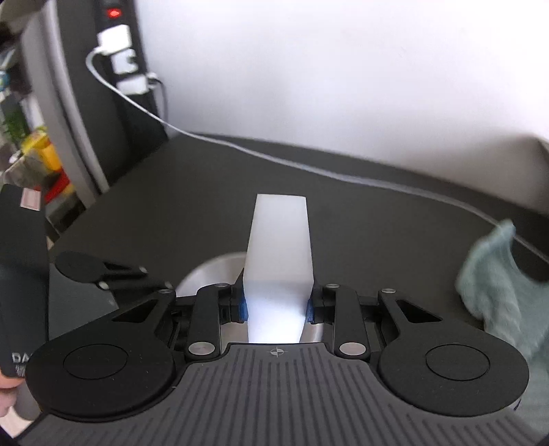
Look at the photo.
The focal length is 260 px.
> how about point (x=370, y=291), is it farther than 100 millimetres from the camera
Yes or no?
Yes
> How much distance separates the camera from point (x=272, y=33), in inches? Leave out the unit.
12.2
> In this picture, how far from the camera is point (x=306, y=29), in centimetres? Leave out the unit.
28.8
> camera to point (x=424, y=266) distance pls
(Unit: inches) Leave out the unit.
9.6
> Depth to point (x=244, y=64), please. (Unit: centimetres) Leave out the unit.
36.2
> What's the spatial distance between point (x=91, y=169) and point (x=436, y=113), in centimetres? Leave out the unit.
61.1
